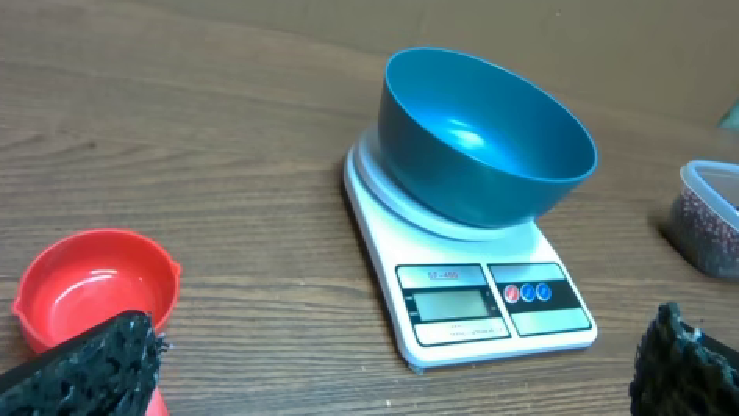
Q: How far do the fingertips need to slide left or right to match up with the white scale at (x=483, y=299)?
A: right by 5.0 cm
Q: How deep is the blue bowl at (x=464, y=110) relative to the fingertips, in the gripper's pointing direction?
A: approximately 35.4 cm
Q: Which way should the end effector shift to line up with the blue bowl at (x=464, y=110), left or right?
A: right
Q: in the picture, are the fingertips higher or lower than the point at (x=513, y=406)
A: higher
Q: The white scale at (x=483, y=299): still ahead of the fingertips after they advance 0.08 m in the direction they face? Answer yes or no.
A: yes
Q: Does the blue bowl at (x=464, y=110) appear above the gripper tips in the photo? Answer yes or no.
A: yes
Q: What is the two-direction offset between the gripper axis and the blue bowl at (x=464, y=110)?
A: right by 5.1 cm, down by 8.6 cm
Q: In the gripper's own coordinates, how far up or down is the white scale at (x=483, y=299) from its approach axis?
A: down by 15.5 cm
